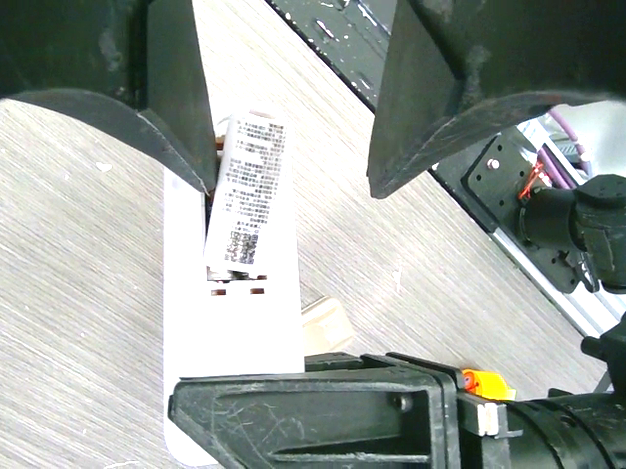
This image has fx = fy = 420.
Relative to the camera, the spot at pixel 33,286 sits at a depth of 30.1 cm.
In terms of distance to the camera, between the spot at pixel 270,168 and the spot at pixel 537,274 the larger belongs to the spot at pixel 537,274.
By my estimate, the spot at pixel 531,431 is 16.5 cm from the camera.
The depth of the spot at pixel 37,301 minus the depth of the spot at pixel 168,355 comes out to 16.5 cm.
